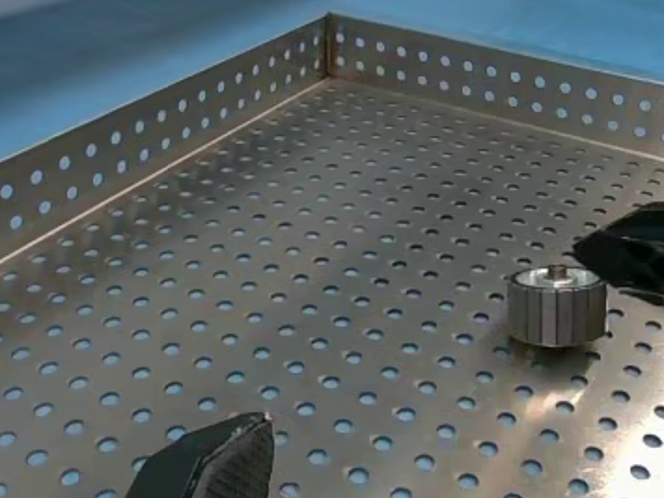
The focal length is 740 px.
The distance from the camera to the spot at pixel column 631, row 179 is 0.371 m.
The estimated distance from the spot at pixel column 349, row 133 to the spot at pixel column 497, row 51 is 0.097 m.
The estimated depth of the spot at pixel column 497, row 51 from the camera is 0.422 m.
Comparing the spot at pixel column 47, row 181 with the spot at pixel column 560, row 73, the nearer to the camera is the spot at pixel column 47, row 181.
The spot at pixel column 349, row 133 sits 0.419 m from the camera.
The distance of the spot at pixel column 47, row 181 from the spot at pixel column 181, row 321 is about 0.102 m.
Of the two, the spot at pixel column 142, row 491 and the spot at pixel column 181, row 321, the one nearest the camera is the spot at pixel column 142, row 491.
